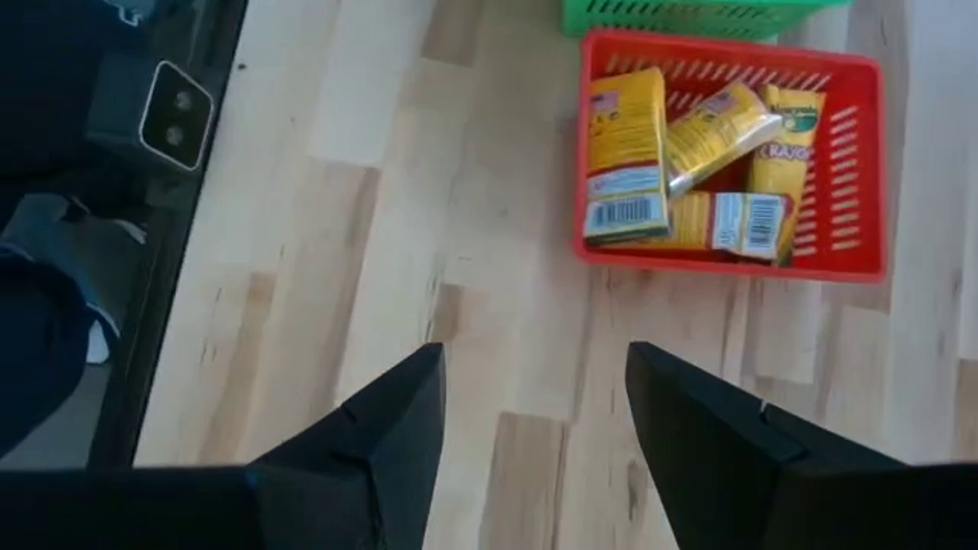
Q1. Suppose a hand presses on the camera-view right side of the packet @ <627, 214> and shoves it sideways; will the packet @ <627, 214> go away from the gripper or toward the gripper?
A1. Toward the gripper

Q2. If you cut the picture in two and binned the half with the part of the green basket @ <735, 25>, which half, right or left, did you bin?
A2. Right

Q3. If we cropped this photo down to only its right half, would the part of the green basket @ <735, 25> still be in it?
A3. Yes

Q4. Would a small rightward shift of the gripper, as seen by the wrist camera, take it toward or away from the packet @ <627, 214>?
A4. Toward

